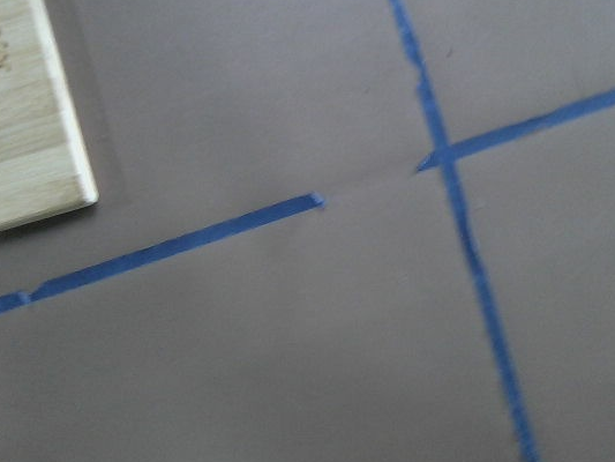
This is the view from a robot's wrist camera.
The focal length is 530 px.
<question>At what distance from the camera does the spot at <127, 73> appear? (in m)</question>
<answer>0.329 m</answer>
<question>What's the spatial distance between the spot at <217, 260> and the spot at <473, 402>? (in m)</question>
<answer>0.193 m</answer>
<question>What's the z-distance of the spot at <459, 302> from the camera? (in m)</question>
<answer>0.352 m</answer>
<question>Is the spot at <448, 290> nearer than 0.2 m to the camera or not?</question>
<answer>no</answer>
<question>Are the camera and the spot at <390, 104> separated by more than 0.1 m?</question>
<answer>yes</answer>
